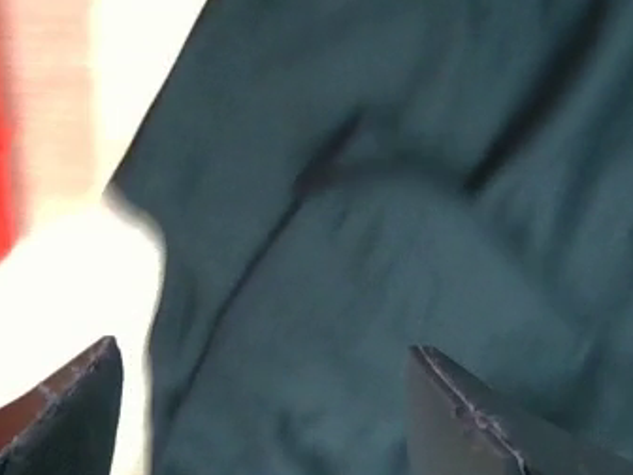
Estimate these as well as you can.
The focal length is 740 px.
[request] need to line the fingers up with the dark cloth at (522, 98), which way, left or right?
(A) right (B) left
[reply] A
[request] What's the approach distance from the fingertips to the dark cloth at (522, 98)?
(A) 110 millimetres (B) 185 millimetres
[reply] A
